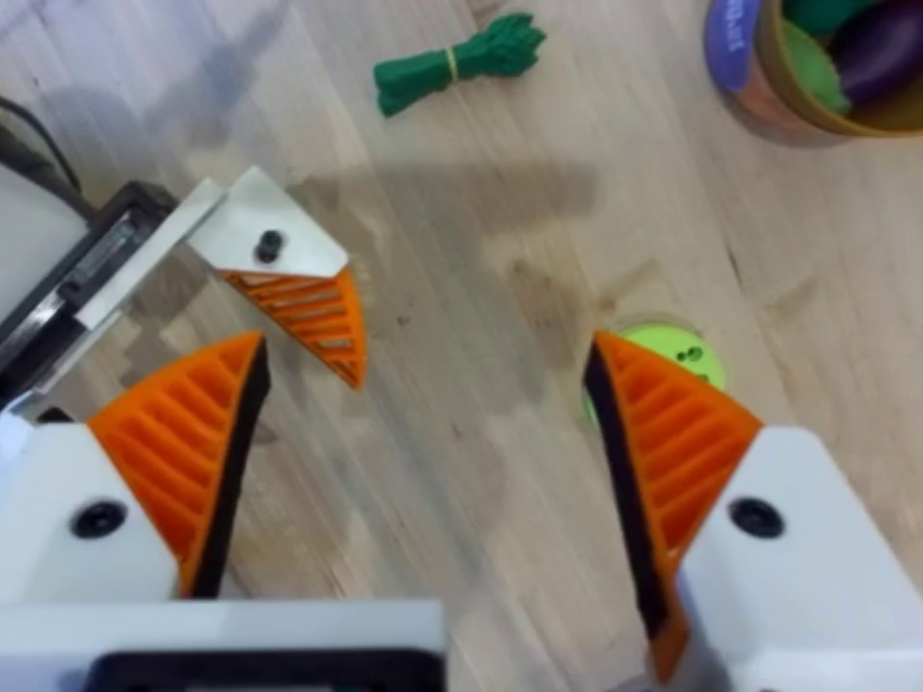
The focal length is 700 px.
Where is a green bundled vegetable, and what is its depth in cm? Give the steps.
Location: (458, 56)
Endpoints: (378, 89), (544, 34)
Span in the image = sqrt((544 - 378)**2 + (89 - 34)**2) = 175 px
Actual span ~ 10.1 cm
Distance from the camera = focal length * actual span / span in the image = 700 * 10.1 / 175 = 40.4 cm
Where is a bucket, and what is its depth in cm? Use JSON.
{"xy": [787, 87], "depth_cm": 36.1}
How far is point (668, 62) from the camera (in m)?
0.438
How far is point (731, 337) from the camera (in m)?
0.482
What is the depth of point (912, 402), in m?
0.499
